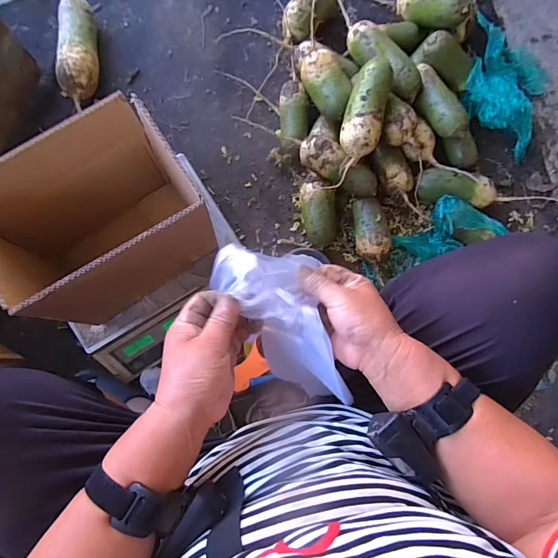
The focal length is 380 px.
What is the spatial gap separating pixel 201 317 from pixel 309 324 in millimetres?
103

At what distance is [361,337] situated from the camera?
35.6 centimetres

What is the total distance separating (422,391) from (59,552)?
1.042ft

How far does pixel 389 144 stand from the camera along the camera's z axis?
2.546 ft

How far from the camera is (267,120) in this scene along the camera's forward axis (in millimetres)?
863

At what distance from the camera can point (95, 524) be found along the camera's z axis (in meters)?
0.27

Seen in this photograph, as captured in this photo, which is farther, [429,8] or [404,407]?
[429,8]

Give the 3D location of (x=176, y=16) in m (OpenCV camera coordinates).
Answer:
(-0.220, -0.556, 0.883)

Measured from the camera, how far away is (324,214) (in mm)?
770

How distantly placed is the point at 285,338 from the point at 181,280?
36.8 cm

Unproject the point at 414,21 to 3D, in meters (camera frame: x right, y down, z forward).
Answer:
(0.282, -0.525, 0.839)

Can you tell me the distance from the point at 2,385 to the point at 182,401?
182 millimetres

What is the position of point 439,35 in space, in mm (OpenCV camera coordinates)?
(307, -454, 763)

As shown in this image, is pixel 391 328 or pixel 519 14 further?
pixel 519 14

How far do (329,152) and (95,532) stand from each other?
673 millimetres

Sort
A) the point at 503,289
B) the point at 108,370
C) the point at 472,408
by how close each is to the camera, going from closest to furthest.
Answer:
the point at 472,408, the point at 503,289, the point at 108,370

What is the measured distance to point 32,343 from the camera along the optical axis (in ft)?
2.43

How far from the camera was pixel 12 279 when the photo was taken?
1.548 ft

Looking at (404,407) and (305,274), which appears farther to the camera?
(305,274)

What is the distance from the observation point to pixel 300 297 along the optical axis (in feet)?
1.28

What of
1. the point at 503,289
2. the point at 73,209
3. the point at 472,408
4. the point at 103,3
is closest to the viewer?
the point at 472,408

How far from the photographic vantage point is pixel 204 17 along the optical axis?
88.2 centimetres

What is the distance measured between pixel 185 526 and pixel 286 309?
210mm
